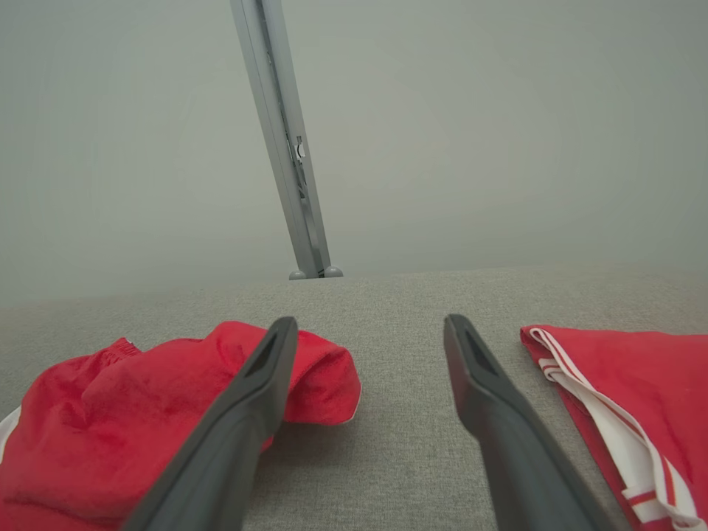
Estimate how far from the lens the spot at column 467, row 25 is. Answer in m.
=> approx. 0.550 meters
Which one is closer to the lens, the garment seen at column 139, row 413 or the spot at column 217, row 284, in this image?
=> the garment seen at column 139, row 413
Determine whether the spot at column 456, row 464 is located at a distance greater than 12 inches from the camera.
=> no
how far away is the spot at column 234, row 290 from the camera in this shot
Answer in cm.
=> approx. 46.4 centimeters
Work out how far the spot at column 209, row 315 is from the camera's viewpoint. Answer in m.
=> approx. 0.408 meters
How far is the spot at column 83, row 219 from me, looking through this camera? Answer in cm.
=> approx. 79.5 centimeters
